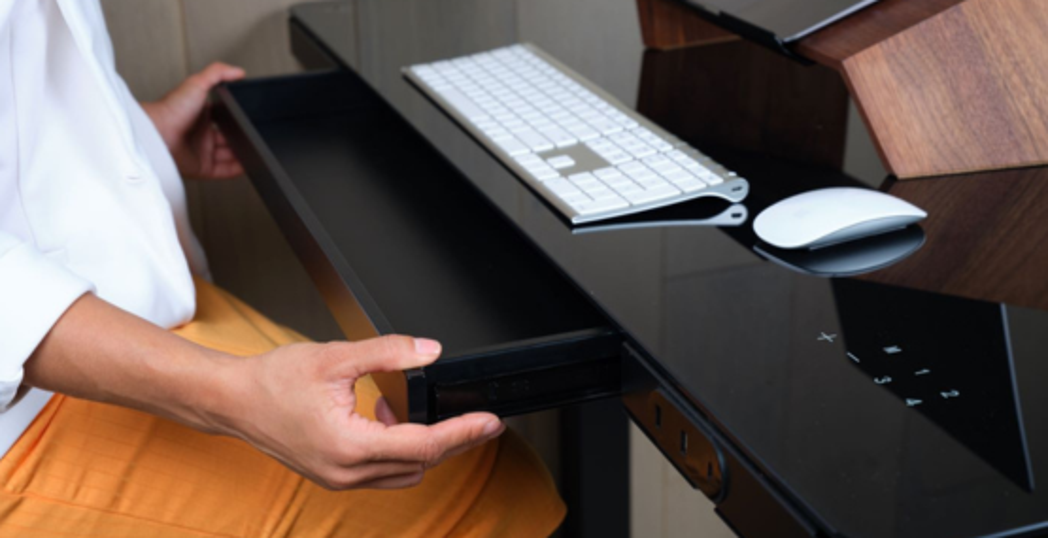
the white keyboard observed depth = 1256 mm
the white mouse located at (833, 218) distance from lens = 1082 mm
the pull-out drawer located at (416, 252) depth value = 1255 mm
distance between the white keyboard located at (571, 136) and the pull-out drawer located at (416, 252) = 138 mm
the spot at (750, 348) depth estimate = 981 mm
